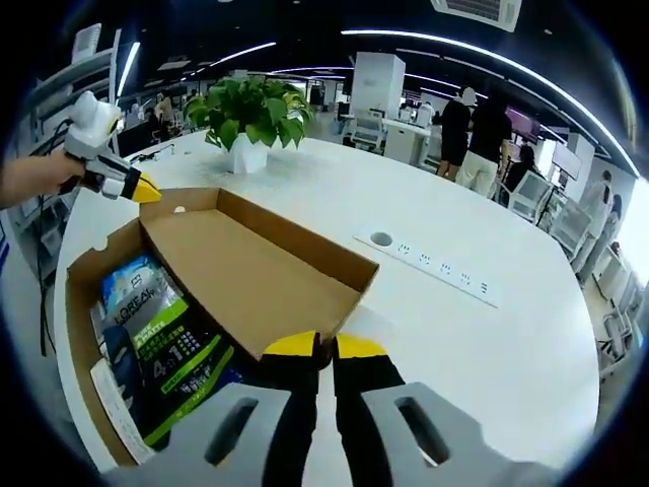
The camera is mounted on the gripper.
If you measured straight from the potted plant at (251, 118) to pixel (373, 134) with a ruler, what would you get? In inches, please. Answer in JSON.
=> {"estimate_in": 109.1}
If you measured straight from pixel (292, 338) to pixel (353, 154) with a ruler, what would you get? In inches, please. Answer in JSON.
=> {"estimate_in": 33.6}
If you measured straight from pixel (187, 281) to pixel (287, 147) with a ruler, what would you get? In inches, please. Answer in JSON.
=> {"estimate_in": 31.9}
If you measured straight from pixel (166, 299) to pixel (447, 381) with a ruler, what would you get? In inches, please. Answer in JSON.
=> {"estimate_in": 12.2}
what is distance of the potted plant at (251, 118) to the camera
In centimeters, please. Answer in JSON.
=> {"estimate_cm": 44.6}
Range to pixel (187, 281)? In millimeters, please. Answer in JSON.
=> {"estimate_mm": 170}
